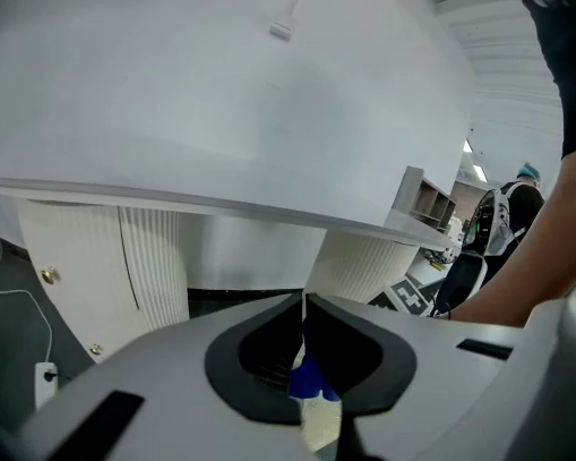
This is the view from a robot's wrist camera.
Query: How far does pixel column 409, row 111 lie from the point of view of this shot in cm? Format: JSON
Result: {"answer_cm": 75.6}
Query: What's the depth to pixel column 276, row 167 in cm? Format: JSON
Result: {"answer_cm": 68.8}
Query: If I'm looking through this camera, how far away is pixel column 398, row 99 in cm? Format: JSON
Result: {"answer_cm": 69.7}
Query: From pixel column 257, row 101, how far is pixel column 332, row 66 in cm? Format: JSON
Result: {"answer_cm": 38.7}
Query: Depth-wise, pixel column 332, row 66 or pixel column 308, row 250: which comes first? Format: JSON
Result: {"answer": "pixel column 332, row 66"}
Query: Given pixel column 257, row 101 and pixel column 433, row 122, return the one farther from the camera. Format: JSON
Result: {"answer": "pixel column 433, row 122"}
